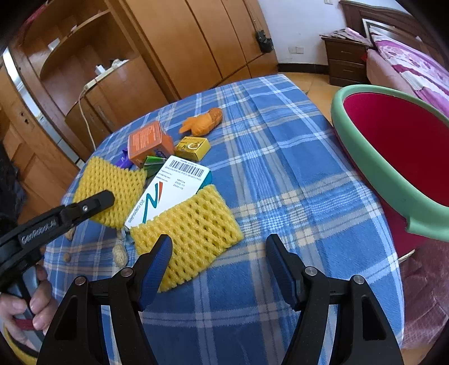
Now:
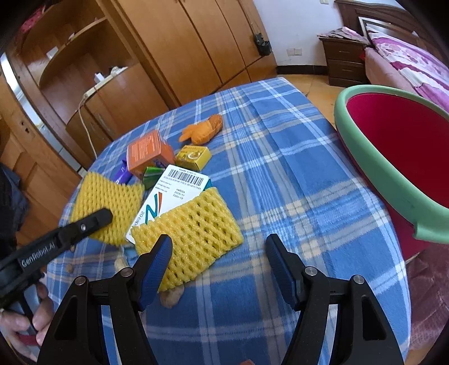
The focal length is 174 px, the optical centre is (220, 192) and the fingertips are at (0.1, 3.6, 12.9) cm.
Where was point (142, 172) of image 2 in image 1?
[143, 161]
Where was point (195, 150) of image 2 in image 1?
[195, 141]
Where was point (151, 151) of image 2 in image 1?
[152, 140]
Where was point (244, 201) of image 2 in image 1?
[241, 191]
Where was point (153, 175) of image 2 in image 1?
[154, 164]
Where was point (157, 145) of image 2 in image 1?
[158, 134]
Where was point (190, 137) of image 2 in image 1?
[190, 128]
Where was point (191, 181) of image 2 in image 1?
[191, 172]
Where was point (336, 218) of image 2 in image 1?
[330, 208]
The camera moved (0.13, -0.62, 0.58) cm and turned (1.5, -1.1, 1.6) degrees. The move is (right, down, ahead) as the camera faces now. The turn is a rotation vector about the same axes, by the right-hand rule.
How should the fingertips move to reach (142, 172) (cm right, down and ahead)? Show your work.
Match in image 1: (143, 161)
Lens distortion: small
With the camera's turn undone = (143, 161) rotated by (-1.5, 1.1, -1.6) degrees = (147, 168)
Disparity in x = 147 - 142 = 5 px, too small to triangulate
Estimated depth ≈ 19.5 cm
Right of the camera ≈ -9.4 cm
Down from the camera ≈ -2.4 cm
From the fingertips = (right, down, depth) - fingertips = (-9.4, -2.4, 19.5) - (0.1, 3.6, 12.9) = (-9.5, -6.0, 6.6) cm
Between the fingers? no
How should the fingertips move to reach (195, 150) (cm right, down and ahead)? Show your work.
Match in image 1: (195, 141)
Lens distortion: small
With the camera's turn undone = (195, 141) rotated by (-1.5, 1.1, -1.6) degrees = (197, 147)
Disparity in y = 147 - 150 = -3 px, too small to triangulate
Estimated depth ≈ 20.7 cm
Right of the camera ≈ -3.1 cm
Down from the camera ≈ -5.2 cm
From the fingertips = (right, down, depth) - fingertips = (-3.1, -5.2, 20.7) - (0.1, 3.6, 12.9) = (-3.2, -8.8, 7.8) cm
Between the fingers? no
